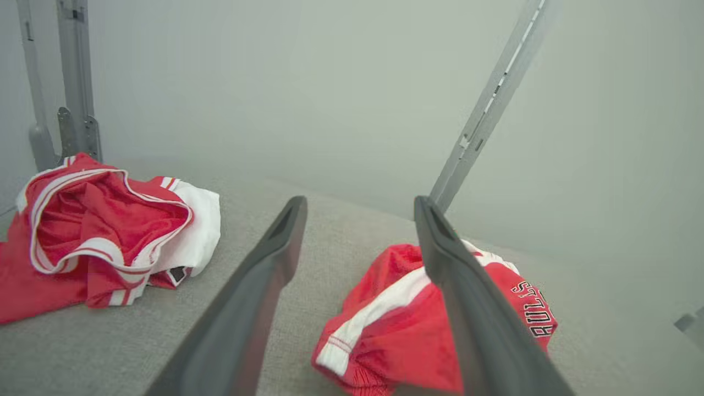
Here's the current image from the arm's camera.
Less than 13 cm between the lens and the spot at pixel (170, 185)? No
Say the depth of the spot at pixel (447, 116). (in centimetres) The depth is 70.3 cm.
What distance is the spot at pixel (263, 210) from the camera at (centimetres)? I'd estimate 37.6 cm.
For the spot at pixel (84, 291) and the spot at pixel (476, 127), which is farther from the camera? The spot at pixel (476, 127) is further.
